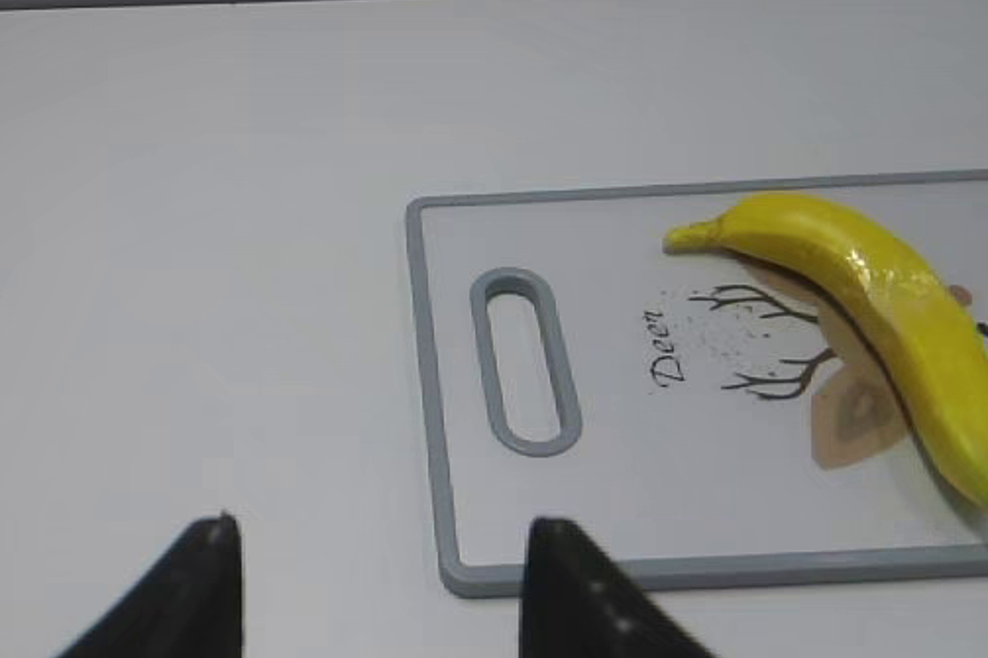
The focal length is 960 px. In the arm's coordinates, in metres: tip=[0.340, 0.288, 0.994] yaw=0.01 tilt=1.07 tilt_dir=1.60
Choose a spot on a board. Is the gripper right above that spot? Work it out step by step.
Board: at (439, 482)
Going straight down, the gripper lands: below the picture
Offset right in the picture ~ 0.023 m
Offset up in the picture ~ 0.163 m
Picture right, in the arm's axes = (cos(yaw), sin(yaw)) = (cos(0.01), sin(0.01)) = (1.000, 0.010)
Picture up, in the arm's axes = (-sin(yaw), cos(yaw)) = (-0.010, 1.000)
Move = offset right * picture right + offset up * picture up = 0.023 * (1.000, 0.010) + 0.163 * (-0.010, 1.000) = (0.021, 0.163) m
Goal = tip + move = (0.340, 0.288) + (0.021, 0.163) = (0.361, 0.451) m
Distance to move = sqrt(0.021**2 + 0.163**2) = 0.164 m
Lined up (within 0.02 m)? 0.164 >= 0.02, so no
